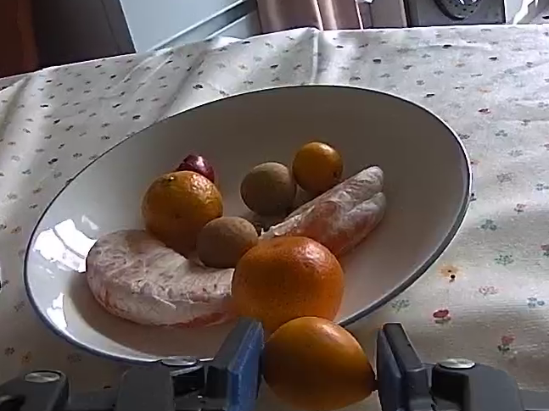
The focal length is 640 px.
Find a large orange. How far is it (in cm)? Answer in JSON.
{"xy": [284, 280], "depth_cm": 22.3}
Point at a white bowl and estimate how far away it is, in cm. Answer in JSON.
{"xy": [392, 134], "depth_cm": 31.6}
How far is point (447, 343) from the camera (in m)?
0.231
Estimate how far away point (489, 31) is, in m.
0.491
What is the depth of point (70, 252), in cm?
28.9
